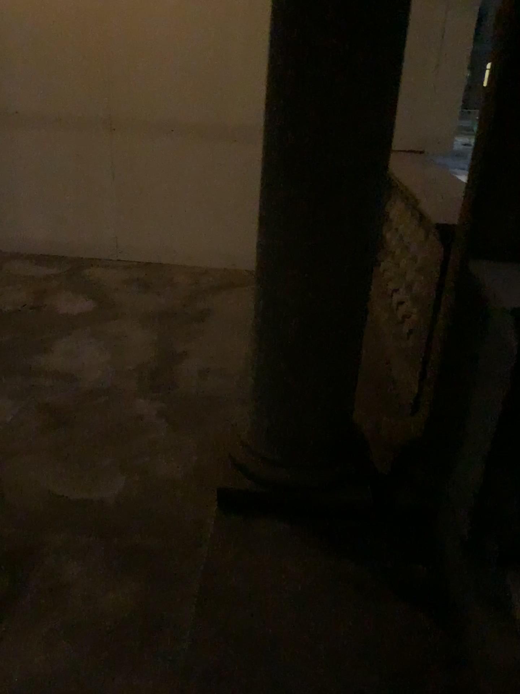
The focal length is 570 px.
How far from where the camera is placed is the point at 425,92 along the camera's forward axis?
4105 mm

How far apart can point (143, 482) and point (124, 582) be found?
50 cm

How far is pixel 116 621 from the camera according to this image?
1675 mm

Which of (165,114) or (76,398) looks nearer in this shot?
(76,398)

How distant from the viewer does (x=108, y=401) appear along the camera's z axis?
2799mm

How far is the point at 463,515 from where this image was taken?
184cm

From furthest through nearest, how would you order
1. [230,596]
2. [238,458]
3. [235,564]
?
[238,458] → [235,564] → [230,596]

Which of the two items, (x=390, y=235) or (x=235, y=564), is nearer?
(x=235, y=564)

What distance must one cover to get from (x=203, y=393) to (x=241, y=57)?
2.64 m

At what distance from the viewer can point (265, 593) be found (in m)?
1.79

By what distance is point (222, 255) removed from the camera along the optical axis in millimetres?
4781

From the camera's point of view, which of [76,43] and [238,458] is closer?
[238,458]

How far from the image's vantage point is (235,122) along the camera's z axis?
14.2 feet

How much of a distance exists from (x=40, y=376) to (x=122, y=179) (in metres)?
2.19

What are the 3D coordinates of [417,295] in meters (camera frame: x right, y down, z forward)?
(0.94, -0.26, 3.43)

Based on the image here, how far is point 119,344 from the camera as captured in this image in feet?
11.2

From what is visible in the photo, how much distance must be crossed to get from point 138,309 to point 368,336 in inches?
62.9

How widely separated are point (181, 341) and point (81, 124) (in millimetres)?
2157

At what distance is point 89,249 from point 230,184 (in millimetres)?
1345

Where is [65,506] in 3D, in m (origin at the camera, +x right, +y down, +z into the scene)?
(-0.71, 0.61, 2.10)

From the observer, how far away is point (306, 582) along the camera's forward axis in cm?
184

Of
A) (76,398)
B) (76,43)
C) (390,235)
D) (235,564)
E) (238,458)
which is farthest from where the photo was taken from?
(76,43)

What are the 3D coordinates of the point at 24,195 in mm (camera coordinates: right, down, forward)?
(-1931, -1186, 4727)
